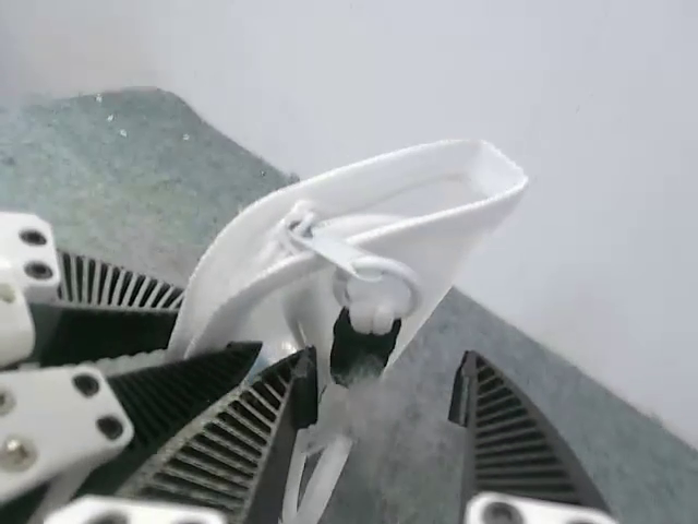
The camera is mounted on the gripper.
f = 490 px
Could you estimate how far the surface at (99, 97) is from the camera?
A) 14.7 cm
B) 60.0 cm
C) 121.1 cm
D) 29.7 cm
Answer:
B
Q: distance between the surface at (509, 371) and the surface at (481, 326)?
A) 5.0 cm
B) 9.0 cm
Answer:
A
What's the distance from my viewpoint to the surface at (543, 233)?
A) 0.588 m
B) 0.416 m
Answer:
B
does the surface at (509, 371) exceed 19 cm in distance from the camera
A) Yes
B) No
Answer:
A
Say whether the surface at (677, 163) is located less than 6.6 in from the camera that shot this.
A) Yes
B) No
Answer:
B
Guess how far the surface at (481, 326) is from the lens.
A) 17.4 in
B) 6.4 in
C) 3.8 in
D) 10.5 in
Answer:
A
